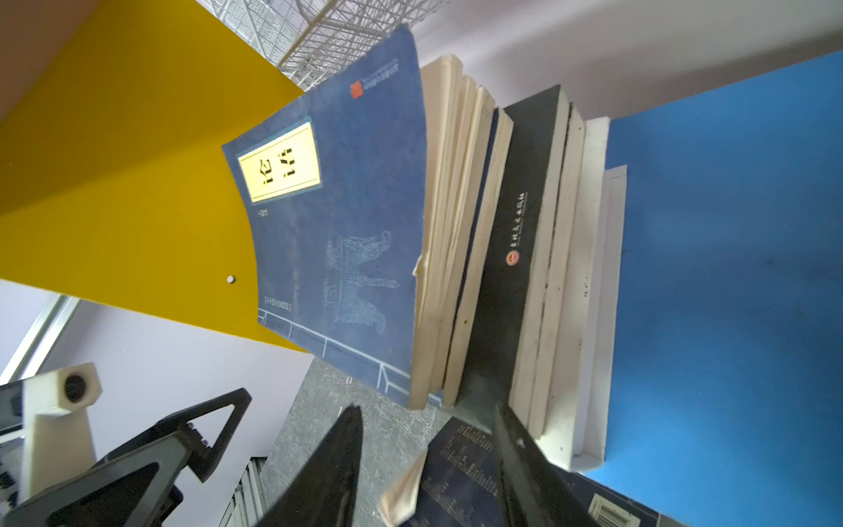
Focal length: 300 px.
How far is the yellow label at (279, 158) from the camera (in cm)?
17.5
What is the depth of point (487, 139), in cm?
14.3
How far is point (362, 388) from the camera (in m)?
0.490
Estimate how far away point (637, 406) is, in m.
0.135
